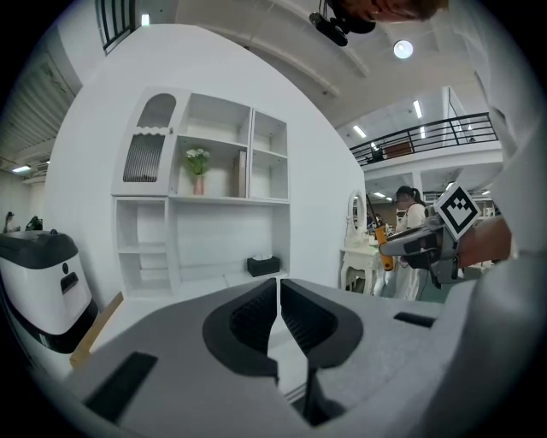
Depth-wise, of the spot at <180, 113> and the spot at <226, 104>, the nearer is the spot at <180, 113>.
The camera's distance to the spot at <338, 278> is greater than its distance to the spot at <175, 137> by 42.3 inches.
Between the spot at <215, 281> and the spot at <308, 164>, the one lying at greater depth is the spot at <308, 164>.
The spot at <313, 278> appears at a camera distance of 49.7 inches.
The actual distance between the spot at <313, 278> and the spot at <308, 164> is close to 46.7 inches.
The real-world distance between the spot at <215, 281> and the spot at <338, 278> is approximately 60.4 inches.
